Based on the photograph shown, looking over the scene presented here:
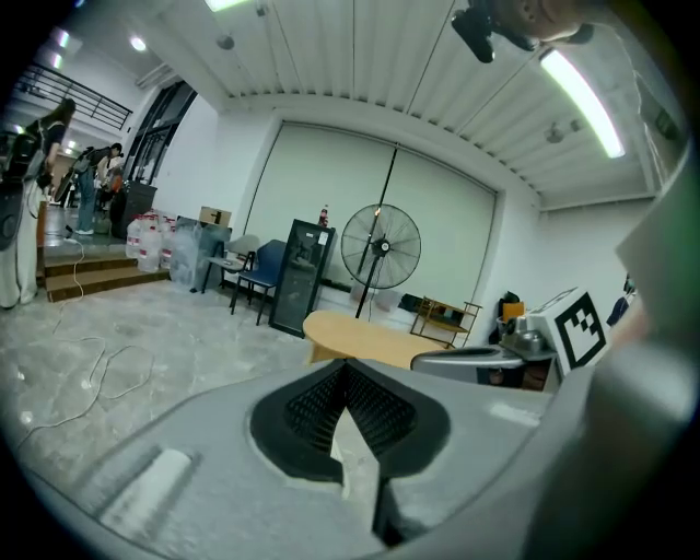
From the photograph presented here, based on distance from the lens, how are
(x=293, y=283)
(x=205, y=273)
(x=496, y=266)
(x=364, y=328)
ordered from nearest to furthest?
1. (x=364, y=328)
2. (x=293, y=283)
3. (x=205, y=273)
4. (x=496, y=266)

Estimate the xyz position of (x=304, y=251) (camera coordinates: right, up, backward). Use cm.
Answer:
(-35.8, 23.7, -141.2)

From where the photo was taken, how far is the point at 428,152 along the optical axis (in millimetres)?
1868

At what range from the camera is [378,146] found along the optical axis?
1933mm

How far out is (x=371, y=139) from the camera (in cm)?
191.4

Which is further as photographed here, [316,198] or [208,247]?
[316,198]

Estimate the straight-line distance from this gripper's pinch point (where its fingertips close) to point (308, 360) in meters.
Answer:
0.820

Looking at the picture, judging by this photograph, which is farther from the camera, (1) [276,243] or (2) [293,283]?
(1) [276,243]

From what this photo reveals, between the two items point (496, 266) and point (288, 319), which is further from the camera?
point (496, 266)

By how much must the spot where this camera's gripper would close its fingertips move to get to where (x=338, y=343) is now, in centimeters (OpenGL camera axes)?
(-4.2, -27.0, -66.5)

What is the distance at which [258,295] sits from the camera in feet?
6.808

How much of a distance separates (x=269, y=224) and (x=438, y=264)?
2395 mm

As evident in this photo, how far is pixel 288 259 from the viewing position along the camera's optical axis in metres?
1.424

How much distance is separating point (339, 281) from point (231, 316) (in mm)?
1356

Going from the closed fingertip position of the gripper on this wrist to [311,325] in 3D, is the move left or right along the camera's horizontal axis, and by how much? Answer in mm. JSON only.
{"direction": "left", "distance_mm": 197}

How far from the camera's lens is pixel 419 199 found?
6.642 ft

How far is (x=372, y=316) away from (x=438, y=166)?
7.623 feet

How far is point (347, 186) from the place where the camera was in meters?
2.016

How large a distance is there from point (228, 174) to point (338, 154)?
5.175ft

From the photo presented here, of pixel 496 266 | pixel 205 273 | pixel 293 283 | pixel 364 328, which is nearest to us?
pixel 364 328

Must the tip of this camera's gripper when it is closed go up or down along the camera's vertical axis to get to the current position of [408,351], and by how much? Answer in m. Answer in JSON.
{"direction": "down", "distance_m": 0.385}

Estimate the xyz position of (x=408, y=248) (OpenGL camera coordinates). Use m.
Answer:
(0.573, 0.266, -1.436)

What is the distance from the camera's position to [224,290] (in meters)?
1.904

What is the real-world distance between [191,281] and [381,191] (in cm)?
257.0

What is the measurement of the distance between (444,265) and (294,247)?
6.489 feet

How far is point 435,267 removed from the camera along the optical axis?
2130mm

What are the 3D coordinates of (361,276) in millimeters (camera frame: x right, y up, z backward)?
(153, 18, -1571)
